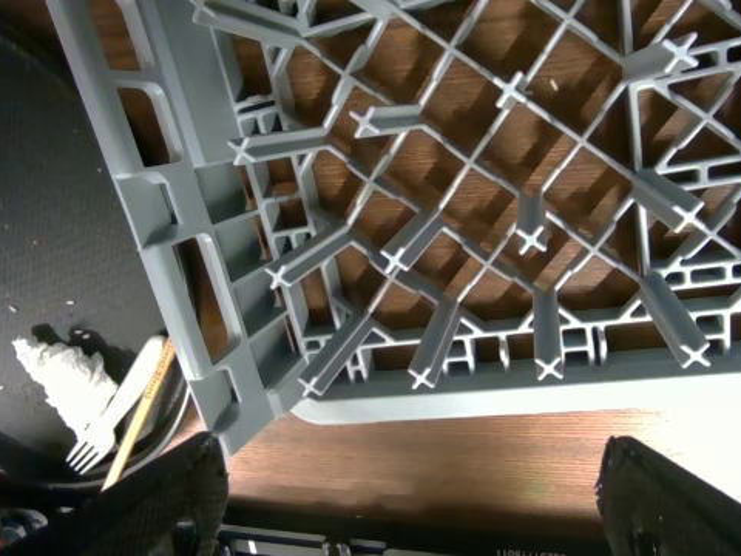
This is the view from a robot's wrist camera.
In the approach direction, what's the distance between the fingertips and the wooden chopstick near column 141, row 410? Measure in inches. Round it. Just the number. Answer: 8
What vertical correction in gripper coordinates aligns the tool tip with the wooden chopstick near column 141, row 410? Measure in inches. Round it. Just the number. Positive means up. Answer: -7
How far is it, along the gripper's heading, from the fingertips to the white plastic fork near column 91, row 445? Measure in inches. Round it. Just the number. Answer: 9
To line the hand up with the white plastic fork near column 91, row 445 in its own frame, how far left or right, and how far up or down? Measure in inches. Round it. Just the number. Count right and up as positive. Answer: -10, -9
